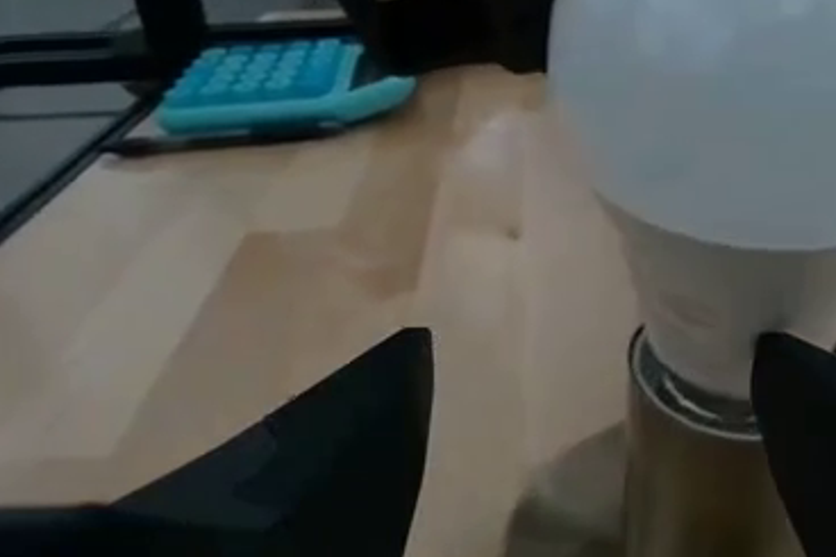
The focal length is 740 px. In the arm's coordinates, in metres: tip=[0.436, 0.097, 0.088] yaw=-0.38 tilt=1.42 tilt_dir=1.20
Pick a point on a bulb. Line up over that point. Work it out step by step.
Bulb: at (789, 23)
Where the gripper would land: (591, 355)
Gap right in the image ≈ 0.022 m
Gap up in the image ≈ -0.004 m
Image right, in the arm's axes = (cos(yaw), sin(yaw)) = (cos(-0.38), sin(-0.38)) = (0.929, -0.371)
Image up, in the arm's axes = (-sin(yaw), cos(yaw)) = (0.371, 0.929)
Move = gap right × image right + gap up × image up = 0.022 × (0.929, -0.371) + (-0.004) × (0.371, 0.929) = (0.019, -0.012) m
Goal = tip + move = (0.436, 0.097) + (0.019, -0.012) = (0.455, 0.085) m
Distance to move = √(0.019² + (-0.012)²) = 0.022 m
Already lined up (within 0.02 m)? 0.022 ≥ 0.02, so no
